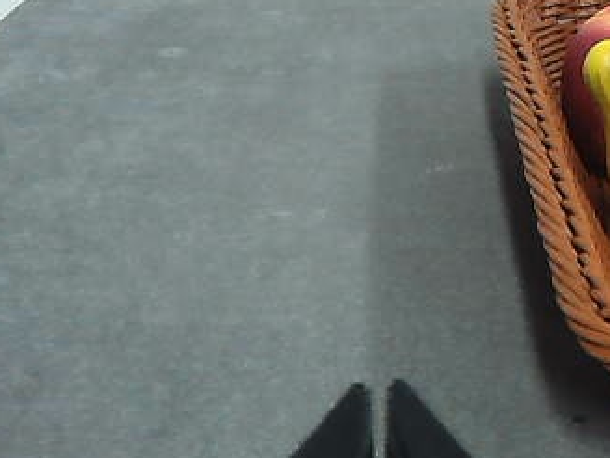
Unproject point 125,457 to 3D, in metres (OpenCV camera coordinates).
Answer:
(-0.055, 0.070, 0.269)

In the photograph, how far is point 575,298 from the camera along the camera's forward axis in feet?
0.73

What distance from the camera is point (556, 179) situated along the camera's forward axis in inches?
10.67

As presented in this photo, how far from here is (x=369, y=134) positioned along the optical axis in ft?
1.40

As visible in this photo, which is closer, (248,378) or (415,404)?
(415,404)

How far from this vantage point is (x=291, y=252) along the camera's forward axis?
0.35 m

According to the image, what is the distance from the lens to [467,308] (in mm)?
313

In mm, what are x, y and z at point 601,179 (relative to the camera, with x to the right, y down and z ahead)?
(128, -21, 356)

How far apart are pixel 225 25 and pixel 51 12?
13.8 cm

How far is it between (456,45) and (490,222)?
19.8 centimetres

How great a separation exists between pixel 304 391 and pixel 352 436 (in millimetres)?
185

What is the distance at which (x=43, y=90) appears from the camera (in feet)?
1.63

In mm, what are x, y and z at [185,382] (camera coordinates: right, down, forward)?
(-40, 52, 294)

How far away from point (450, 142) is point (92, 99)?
8.03 inches

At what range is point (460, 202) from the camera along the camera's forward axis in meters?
0.37

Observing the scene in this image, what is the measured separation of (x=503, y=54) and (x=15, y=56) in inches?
12.73

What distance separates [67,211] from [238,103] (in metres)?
0.12

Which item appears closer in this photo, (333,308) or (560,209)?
(560,209)

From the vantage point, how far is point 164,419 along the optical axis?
0.28 m

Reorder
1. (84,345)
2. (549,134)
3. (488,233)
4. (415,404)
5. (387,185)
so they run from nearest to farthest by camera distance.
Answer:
1. (415,404)
2. (549,134)
3. (84,345)
4. (488,233)
5. (387,185)

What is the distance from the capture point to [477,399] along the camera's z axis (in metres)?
0.28

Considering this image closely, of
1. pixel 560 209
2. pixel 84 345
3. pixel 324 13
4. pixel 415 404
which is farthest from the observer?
pixel 324 13

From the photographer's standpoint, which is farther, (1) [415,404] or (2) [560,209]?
(2) [560,209]
